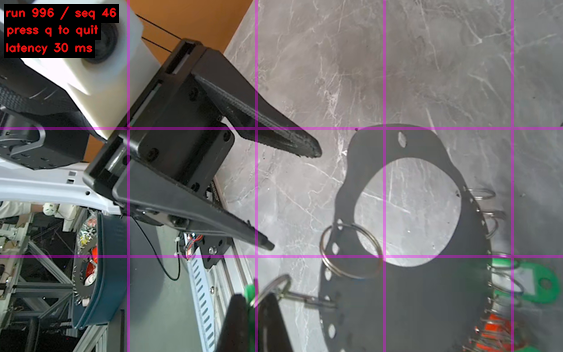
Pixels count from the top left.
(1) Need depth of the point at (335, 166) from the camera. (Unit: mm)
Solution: 352 mm
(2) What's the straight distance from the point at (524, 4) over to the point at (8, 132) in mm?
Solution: 428 mm
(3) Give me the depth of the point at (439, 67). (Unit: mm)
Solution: 286 mm
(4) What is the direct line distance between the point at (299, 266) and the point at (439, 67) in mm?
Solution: 239 mm
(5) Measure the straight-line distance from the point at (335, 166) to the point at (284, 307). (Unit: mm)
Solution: 160 mm
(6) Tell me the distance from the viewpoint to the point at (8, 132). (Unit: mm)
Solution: 225 mm
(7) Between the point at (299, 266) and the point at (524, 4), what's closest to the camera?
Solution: the point at (524, 4)
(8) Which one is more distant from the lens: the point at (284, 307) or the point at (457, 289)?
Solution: the point at (284, 307)
